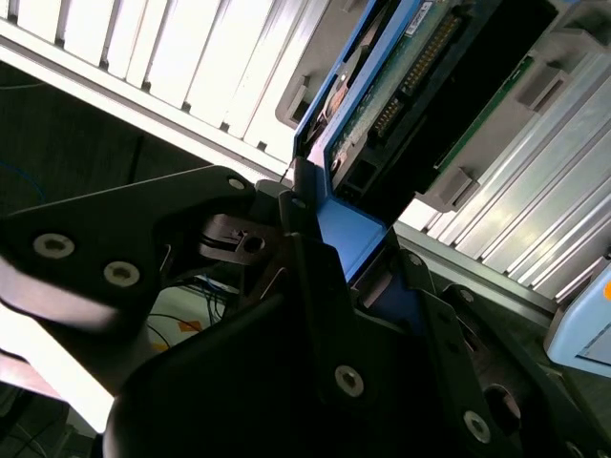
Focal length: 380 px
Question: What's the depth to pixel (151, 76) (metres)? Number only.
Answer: 0.34

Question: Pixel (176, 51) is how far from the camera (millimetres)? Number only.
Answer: 331

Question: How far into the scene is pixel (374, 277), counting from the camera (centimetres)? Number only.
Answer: 13

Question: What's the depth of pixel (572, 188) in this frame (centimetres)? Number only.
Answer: 38

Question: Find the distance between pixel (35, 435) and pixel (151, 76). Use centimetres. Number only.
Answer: 228

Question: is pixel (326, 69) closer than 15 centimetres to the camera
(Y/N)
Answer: N

